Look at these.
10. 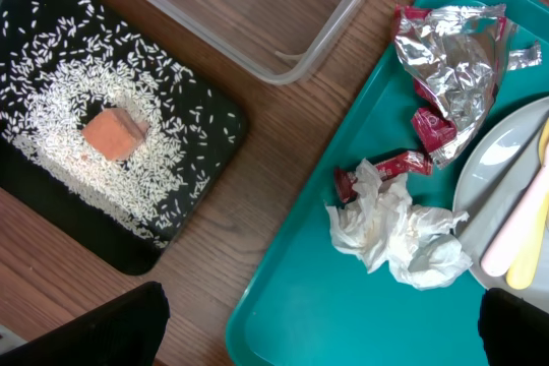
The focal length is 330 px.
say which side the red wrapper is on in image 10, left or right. Right
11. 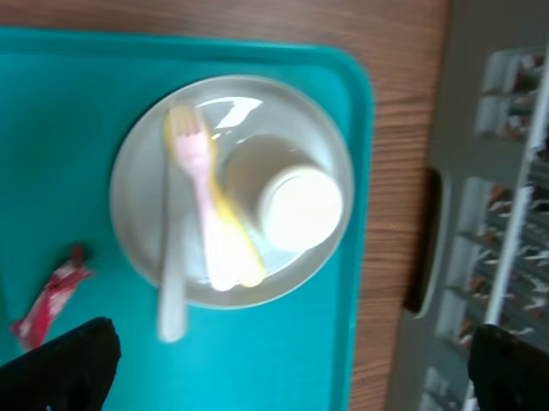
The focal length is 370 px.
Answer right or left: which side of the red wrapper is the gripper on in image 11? Right
